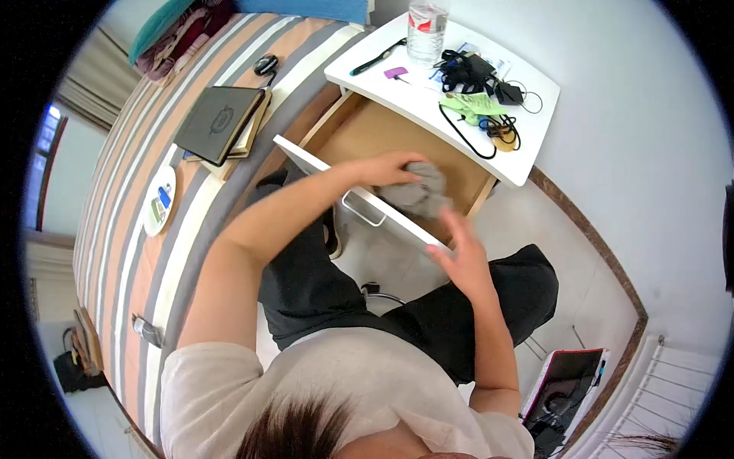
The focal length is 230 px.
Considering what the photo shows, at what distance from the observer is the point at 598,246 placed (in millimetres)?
771

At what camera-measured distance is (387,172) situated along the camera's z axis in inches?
14.04

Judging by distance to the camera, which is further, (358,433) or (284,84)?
(284,84)

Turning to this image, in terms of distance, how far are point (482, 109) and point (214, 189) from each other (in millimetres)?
590

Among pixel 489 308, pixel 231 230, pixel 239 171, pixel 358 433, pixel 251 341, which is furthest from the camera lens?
pixel 239 171

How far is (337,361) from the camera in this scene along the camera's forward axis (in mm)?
223

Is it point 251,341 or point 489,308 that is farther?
point 489,308

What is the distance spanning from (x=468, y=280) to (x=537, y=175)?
0.767 metres

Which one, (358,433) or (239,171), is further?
(239,171)

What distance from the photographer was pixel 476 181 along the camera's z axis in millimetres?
512

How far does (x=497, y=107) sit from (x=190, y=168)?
29.53 inches

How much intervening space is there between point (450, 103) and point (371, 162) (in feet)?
0.654

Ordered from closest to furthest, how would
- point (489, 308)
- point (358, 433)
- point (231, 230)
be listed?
point (358, 433) < point (231, 230) < point (489, 308)

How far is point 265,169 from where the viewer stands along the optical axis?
0.486 meters

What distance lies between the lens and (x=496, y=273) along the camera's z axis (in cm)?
40.3

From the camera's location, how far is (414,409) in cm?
20.0

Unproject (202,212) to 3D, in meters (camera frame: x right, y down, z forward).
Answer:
(-0.431, -0.061, 0.431)

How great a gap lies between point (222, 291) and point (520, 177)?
502 mm

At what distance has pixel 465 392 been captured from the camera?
1.254 feet

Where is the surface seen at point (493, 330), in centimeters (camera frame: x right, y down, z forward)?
(17.7, 14.9, 32.8)

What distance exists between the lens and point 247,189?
47.0cm

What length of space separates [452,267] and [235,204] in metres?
0.479

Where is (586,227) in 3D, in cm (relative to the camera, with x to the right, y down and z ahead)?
(91.2, -4.8, 75.6)
